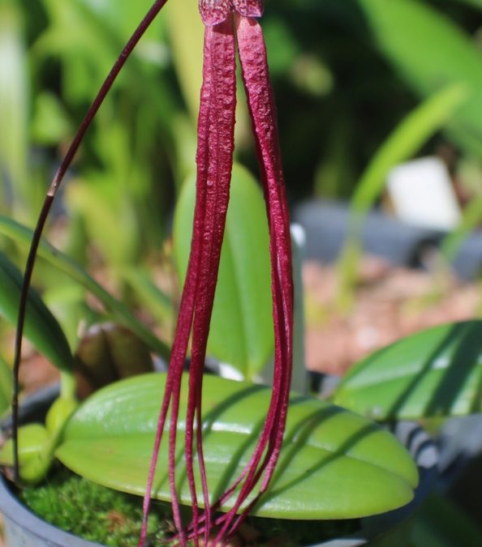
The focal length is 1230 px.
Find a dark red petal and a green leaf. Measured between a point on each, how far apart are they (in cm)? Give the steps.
Dark red petal: pixel (277, 262), depth ≈ 30.0 cm
Green leaf: pixel (231, 432), depth ≈ 32.7 cm
Difference across the image ≈ 4.7 cm
Depth difference = 32.7 - 30.0 = 2.7 cm
Total distance = √(difference across the image² + depth difference²) = √(4.7² + 2.7²) = 5.4 cm
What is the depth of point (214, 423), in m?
0.329
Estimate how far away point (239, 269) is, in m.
0.379
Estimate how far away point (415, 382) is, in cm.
35.9
